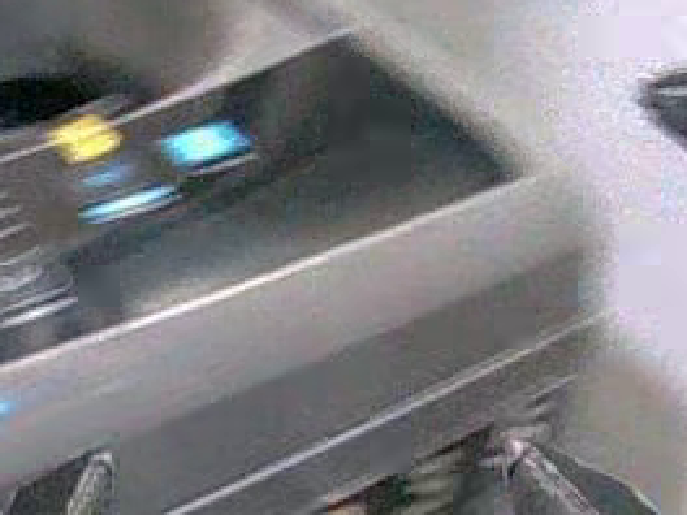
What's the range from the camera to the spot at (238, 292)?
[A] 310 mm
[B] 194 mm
A
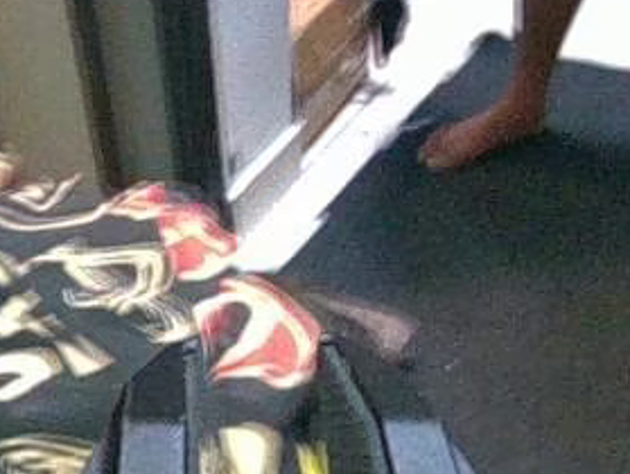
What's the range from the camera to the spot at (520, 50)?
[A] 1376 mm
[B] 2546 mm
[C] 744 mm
A
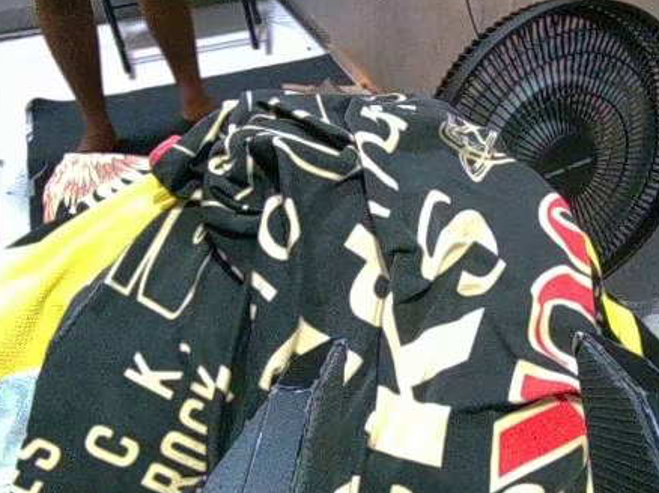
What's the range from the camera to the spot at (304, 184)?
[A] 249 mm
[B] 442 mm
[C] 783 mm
A
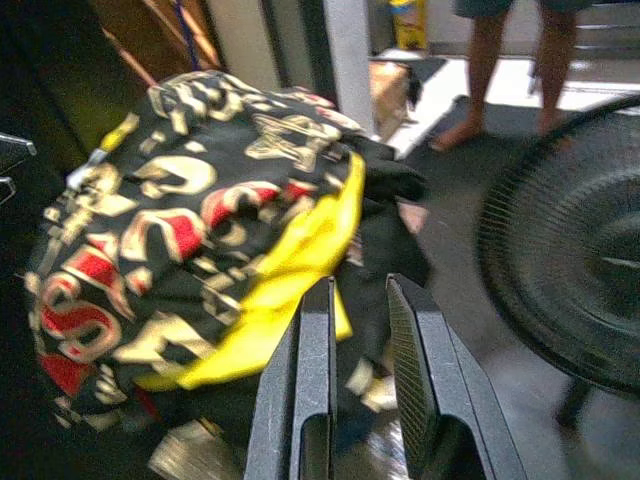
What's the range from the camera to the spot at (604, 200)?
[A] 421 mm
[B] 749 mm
A
